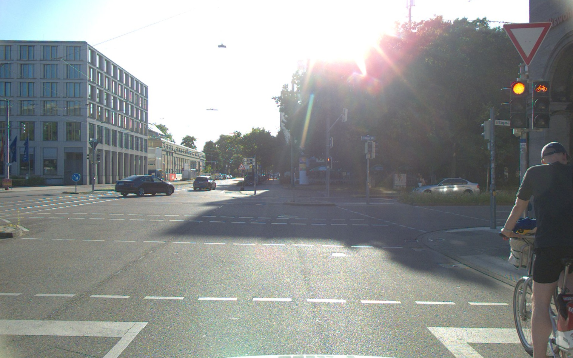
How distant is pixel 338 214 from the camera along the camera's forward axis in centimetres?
1973

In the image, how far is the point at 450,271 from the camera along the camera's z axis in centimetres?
847

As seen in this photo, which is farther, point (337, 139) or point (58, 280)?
point (337, 139)

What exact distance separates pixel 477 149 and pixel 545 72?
2946cm

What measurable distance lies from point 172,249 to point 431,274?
525 cm

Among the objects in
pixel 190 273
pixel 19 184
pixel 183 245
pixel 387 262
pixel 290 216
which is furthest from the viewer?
pixel 19 184

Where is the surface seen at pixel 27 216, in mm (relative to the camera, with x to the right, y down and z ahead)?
(-9520, 1398, 17355)

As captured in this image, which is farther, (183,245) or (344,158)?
(344,158)

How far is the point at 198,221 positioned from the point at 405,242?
24.2ft

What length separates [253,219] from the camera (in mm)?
17441

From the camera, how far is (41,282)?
6.82m

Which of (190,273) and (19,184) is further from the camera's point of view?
(19,184)

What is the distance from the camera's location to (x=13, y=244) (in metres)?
10.4

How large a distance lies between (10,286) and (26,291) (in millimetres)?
331

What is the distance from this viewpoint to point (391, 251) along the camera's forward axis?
10681 millimetres

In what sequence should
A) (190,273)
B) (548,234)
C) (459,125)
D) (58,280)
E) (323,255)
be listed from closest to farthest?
(548,234), (58,280), (190,273), (323,255), (459,125)

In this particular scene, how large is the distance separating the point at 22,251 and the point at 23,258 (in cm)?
93

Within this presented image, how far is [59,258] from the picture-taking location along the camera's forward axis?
8753mm

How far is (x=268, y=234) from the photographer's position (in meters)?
13.0

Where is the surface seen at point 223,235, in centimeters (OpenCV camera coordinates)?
(-181, 150, 1277)

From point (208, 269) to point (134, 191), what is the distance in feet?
88.8

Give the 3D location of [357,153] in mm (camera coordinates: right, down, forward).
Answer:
(6143, -1957, 44599)

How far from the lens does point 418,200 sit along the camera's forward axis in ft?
80.4
